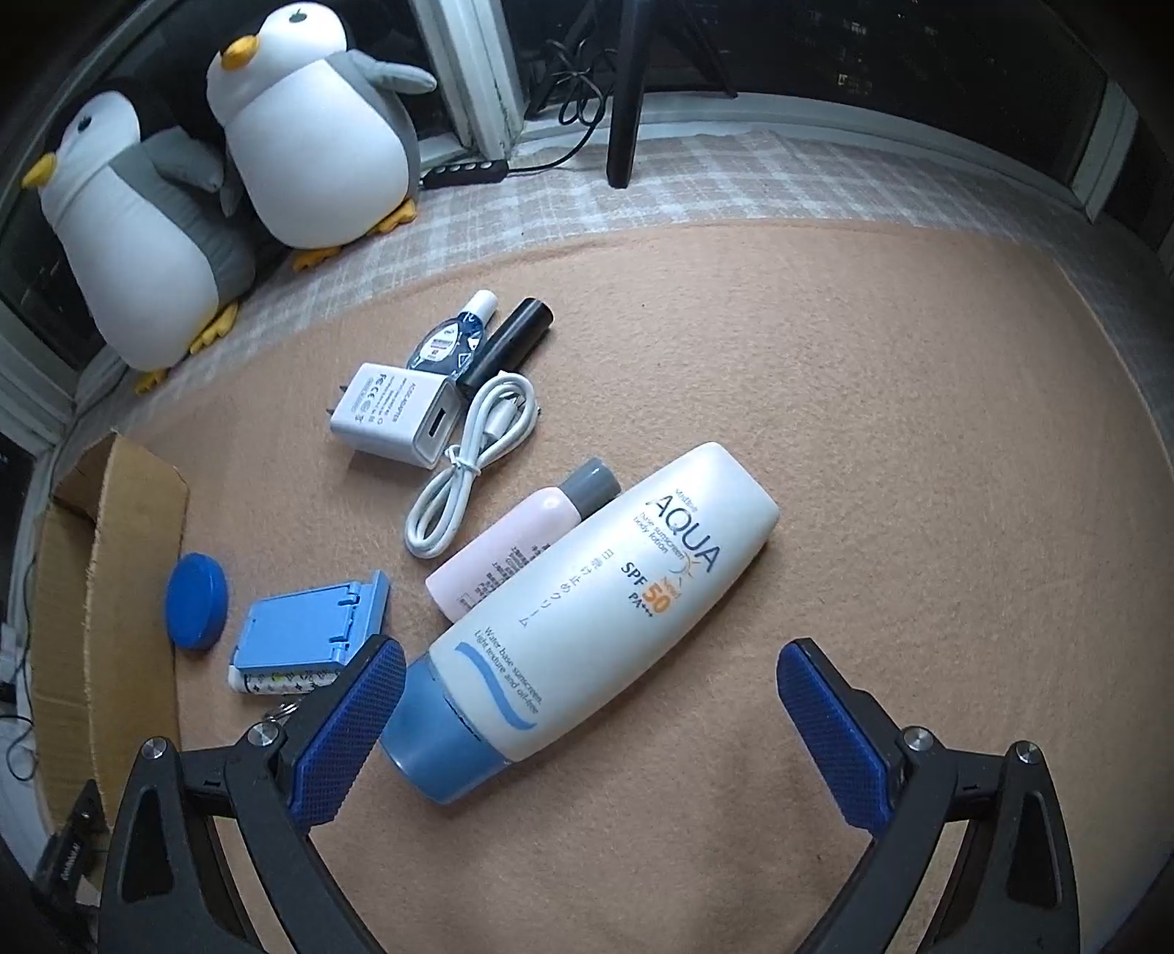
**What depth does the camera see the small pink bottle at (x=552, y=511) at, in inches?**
About 5.7in

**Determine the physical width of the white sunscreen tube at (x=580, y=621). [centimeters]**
About 4.5cm

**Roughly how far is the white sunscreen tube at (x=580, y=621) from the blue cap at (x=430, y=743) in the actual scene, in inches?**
About 2.2in

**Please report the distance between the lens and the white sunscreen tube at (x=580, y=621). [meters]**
About 0.120m

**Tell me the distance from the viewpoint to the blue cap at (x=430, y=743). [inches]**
About 4.3in

